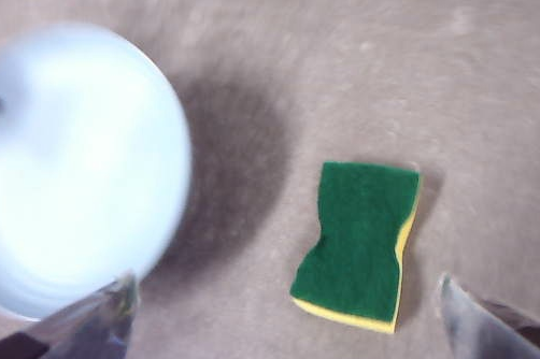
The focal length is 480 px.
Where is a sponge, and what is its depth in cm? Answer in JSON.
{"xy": [357, 243], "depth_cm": 30.5}
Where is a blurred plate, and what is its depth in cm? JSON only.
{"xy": [61, 170], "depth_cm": 36.5}
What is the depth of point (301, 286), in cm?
30.8
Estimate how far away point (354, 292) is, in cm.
29.4
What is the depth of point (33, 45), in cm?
35.1
